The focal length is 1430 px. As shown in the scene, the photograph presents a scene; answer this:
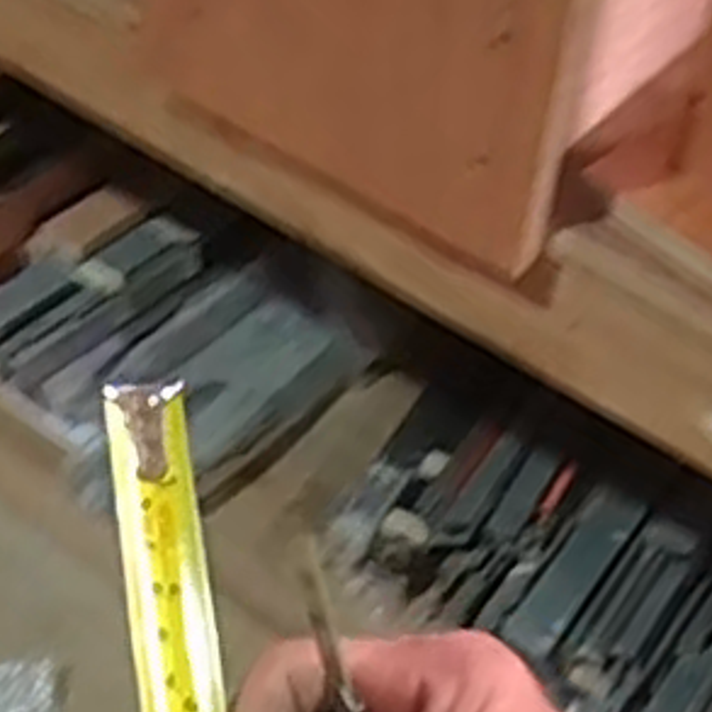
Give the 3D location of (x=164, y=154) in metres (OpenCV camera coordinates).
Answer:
(-0.141, -0.149, 1.051)

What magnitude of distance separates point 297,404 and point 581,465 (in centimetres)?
28.0

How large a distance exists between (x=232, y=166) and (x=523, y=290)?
240 mm

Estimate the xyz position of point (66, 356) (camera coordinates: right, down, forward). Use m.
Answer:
(-0.299, 0.000, 1.477)

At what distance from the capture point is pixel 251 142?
98.0 centimetres

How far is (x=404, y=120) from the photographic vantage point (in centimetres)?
87.6

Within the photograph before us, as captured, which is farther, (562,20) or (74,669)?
(74,669)

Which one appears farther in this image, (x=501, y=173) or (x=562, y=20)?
(x=501, y=173)

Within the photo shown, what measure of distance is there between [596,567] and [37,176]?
0.71 metres

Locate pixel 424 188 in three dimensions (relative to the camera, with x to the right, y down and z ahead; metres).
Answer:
(0.043, -0.106, 0.902)

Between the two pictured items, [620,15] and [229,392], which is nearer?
[620,15]

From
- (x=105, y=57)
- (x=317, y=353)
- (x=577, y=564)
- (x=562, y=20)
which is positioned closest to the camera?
(x=562, y=20)

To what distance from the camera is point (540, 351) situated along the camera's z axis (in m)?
0.93

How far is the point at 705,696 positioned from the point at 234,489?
497mm

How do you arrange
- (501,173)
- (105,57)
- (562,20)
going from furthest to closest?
1. (105,57)
2. (501,173)
3. (562,20)

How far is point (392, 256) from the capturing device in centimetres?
96.2

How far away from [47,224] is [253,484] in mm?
367

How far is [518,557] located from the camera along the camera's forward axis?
1346 mm

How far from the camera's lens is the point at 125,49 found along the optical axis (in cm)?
100.9

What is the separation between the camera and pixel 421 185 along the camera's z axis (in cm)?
90.2

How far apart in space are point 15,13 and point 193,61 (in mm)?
179

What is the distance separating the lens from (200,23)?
0.94 meters

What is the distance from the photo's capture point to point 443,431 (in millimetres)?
1483
